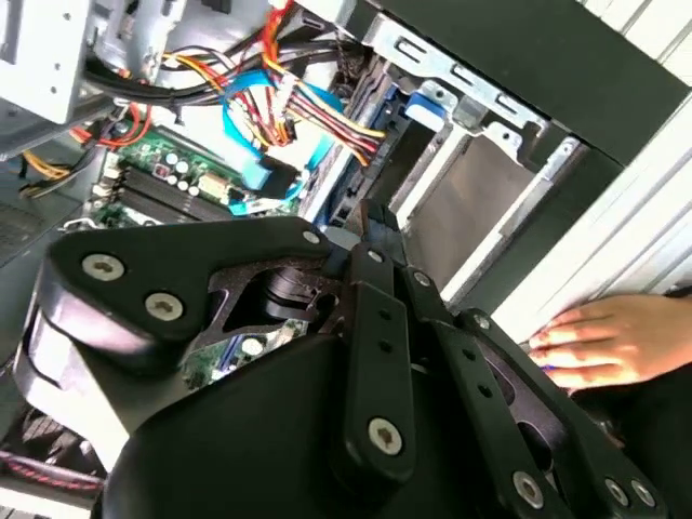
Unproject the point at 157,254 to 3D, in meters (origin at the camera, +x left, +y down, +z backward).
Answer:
(0.036, -0.001, -0.081)

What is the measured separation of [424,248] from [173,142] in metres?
0.21

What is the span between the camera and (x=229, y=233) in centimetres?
9.9

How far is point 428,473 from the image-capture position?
0.07 m

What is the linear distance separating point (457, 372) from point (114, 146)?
32.4 centimetres

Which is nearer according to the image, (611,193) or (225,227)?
(225,227)

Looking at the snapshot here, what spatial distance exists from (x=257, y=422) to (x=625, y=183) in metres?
0.41

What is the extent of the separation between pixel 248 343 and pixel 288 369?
14.53 inches

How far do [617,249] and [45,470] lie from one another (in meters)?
0.51

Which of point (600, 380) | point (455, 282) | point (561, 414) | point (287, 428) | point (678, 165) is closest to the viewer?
point (287, 428)

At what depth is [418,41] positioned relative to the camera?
160 millimetres

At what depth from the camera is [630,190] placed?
1.217 ft

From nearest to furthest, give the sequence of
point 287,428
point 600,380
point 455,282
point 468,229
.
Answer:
point 287,428 → point 455,282 → point 468,229 → point 600,380

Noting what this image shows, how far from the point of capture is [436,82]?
0.18 meters

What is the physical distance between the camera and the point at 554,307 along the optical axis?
1.429ft

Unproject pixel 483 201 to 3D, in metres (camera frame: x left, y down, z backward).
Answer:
(-0.088, -0.035, -0.270)

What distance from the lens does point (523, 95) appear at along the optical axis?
6.49 inches

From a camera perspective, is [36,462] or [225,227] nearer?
[225,227]

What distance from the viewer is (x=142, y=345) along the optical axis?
66 mm

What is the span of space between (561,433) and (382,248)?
0.237 ft

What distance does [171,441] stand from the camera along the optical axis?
57 mm

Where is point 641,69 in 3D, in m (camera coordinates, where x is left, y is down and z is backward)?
(-0.113, -0.071, -0.160)

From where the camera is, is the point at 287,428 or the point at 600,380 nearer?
the point at 287,428
